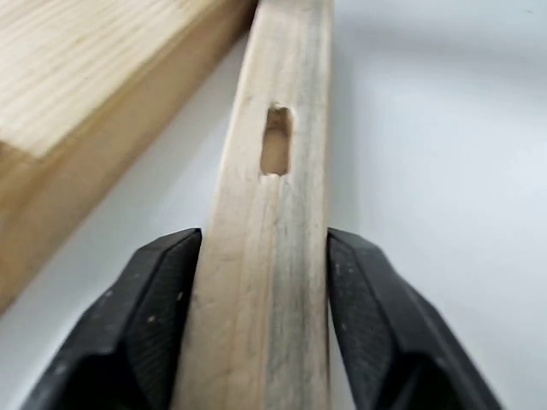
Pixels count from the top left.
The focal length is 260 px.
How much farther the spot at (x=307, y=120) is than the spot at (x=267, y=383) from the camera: 4 cm.
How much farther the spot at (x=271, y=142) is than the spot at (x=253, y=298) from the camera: 3 cm.
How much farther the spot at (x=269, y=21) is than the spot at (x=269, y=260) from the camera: 5 cm.
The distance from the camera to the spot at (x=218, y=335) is 7 cm.
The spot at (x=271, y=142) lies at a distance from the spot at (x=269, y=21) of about 8 cm.
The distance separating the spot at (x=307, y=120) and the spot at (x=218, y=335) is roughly 9 cm.
